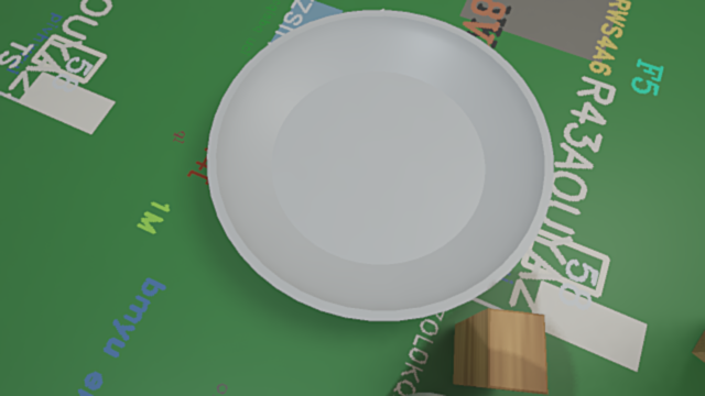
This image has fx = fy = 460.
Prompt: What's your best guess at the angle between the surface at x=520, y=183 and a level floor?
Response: 35°.

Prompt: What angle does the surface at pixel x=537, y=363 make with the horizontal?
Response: 0°.

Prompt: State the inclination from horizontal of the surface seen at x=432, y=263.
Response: 30°.

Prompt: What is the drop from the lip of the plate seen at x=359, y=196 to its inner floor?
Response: 20 mm.

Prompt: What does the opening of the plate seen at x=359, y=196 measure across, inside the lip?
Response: 184 mm.

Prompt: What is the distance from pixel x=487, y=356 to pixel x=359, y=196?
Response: 119 mm.

